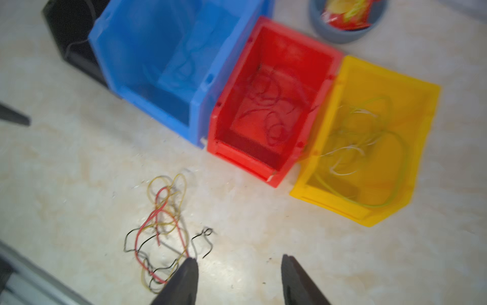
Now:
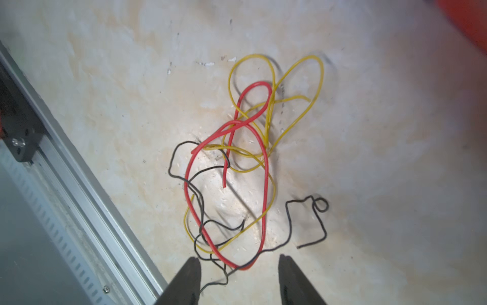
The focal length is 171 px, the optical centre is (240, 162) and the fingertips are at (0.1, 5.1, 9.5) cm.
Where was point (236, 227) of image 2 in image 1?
[171, 264]
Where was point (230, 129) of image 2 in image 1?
[154, 214]
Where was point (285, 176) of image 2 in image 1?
[189, 225]
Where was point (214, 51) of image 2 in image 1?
[137, 180]
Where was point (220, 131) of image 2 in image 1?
[150, 217]
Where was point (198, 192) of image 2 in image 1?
[145, 255]
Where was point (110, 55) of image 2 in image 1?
[71, 199]
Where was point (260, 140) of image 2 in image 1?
[170, 215]
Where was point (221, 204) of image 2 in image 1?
[162, 257]
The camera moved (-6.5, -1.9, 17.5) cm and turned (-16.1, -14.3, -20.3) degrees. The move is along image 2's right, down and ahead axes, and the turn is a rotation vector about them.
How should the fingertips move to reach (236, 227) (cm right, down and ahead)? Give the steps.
In image 1: (171, 264)
Lens distortion: small, but non-square pixels can throw off triangulation
Estimated depth ≈ 16.8 cm
Right of the camera ≈ -0.3 cm
Down from the camera ≈ 5.9 cm
Offset = (right, down, depth) - fingertips = (-0.3, 5.9, 16.8) - (0.1, 5.1, 9.5) = (-0.4, 0.8, 7.3) cm
Between the fingers? no
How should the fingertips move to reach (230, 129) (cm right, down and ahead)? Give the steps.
In image 1: (154, 214)
Lens distortion: small
With the camera's turn undone = (154, 214) rotated by (16.1, 14.3, 20.3) degrees = (200, 141)
Disparity in x = 200 - 230 = -30 px
Pixels from centre = 200 - 240 = -40 px
Depth = (focal length * move right - pixels from centre * move ahead) / disparity = (171 * (-6.5) - (-40) * 17.5) / (-30) = (-1111.5 - (-700)) / (-30) = -411.5 / (-30) = 13.7 cm
Right of the camera = (x - centre x) * depth / focal length = (230 - 240) * 13.7 / 171 = -0.8 cm
Down from the camera = (y - centre y) * depth / focal length = (129 - 162) * 13.7 / 171 = -2.6 cm
Offset = (right, down, depth) - fingertips = (-0.8, -2.6, 13.7) - (0.1, 5.1, 9.5) = (-0.9, -7.7, 4.2) cm
Between the fingers? no
